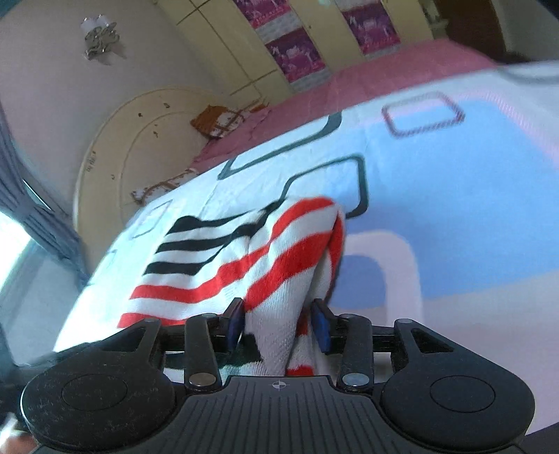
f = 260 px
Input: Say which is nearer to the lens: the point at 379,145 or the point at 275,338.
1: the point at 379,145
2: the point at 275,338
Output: 2
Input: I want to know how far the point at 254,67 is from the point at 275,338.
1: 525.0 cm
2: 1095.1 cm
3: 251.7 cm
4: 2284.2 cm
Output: 3
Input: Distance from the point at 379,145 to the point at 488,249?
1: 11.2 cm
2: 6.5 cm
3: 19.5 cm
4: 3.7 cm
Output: 3
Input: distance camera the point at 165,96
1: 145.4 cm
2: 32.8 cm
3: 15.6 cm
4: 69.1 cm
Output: 1
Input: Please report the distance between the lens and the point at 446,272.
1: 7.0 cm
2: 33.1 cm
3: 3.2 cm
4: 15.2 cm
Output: 4
